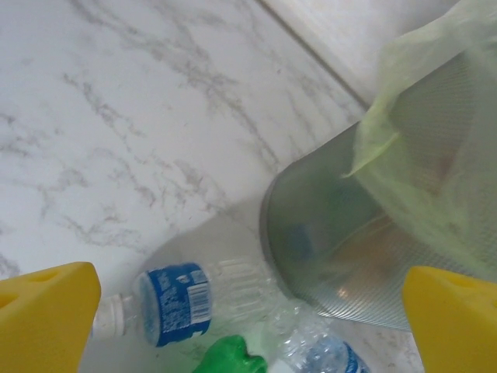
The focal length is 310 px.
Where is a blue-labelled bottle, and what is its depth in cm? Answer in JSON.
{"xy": [174, 304], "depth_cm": 23.6}
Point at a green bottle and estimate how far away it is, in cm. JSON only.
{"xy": [229, 361], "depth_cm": 25.9}
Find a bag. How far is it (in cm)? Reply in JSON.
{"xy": [412, 100], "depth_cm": 20.6}
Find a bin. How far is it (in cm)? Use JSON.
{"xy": [349, 232], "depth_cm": 25.1}
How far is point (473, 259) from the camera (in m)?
0.170
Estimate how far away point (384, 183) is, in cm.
21.2
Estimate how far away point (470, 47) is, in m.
0.154
